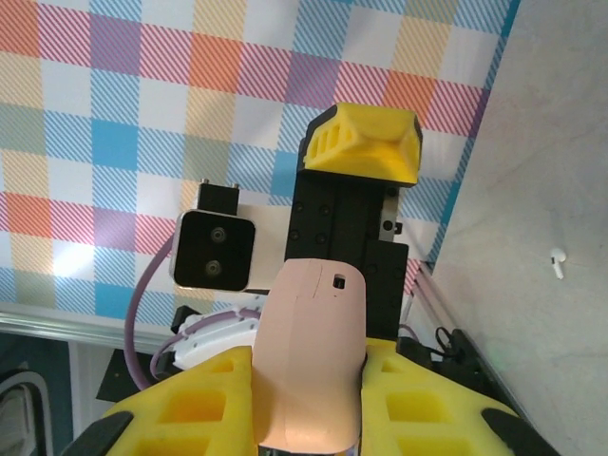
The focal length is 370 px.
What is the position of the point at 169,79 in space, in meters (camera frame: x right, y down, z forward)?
(-0.232, -0.268, 0.664)

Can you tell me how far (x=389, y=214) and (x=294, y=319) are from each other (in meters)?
0.14

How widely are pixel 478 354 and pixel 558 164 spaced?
273mm

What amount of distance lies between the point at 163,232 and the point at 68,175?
0.21 m

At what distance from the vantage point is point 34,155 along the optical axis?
715 mm

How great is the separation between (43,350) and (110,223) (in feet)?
9.74

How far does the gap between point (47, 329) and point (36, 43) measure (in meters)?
0.59

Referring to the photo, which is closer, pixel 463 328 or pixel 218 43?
pixel 463 328

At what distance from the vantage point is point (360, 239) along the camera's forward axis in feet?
0.69

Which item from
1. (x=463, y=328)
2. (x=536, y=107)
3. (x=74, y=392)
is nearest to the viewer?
(x=536, y=107)

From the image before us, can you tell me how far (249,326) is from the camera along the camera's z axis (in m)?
0.39

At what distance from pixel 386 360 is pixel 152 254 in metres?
0.77

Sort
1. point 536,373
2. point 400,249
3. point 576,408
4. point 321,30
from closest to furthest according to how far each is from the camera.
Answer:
1. point 400,249
2. point 576,408
3. point 536,373
4. point 321,30

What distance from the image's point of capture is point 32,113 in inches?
27.08

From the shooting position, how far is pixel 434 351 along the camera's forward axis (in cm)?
54.7

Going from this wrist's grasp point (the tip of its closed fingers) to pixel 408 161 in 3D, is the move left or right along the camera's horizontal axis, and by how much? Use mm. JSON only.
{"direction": "right", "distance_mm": 41}

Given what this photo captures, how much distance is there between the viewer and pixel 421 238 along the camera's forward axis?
0.77 meters

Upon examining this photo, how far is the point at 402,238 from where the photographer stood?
768 mm

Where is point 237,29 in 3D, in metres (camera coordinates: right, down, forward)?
(-0.106, -0.342, 0.636)

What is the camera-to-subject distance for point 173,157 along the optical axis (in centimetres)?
71.2

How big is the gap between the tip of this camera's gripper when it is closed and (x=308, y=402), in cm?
1.2

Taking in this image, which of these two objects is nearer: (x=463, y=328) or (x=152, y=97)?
(x=463, y=328)

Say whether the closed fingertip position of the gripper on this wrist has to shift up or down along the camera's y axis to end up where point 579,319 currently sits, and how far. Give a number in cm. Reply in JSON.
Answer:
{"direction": "down", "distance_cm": 5.5}

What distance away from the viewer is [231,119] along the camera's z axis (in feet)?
2.25

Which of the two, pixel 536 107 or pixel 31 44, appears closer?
pixel 536 107

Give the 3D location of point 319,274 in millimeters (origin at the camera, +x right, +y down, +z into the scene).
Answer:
(5, 12, 100)

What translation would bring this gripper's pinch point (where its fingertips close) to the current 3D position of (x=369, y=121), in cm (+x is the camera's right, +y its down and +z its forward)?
(2.5, -7.6, 4.8)
